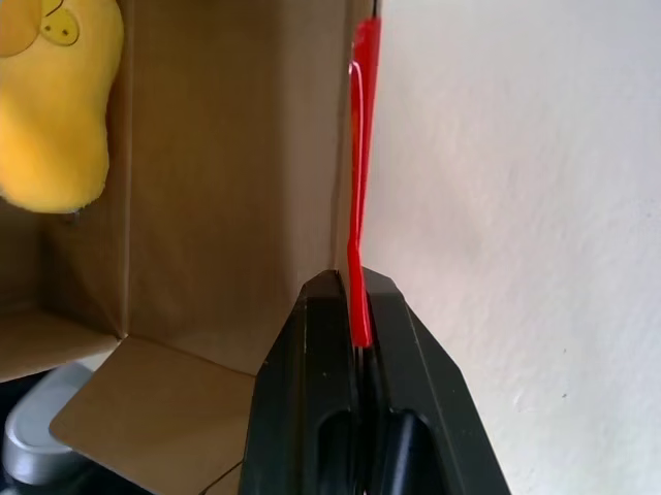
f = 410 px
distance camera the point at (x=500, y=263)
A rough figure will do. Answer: The depth is 13 cm.
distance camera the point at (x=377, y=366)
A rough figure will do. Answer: The depth is 6 cm.
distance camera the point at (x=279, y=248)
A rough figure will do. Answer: The depth is 15 cm.
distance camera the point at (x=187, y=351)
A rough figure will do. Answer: The depth is 18 cm.
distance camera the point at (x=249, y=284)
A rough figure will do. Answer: The depth is 16 cm.
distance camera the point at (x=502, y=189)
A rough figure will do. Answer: The depth is 13 cm.
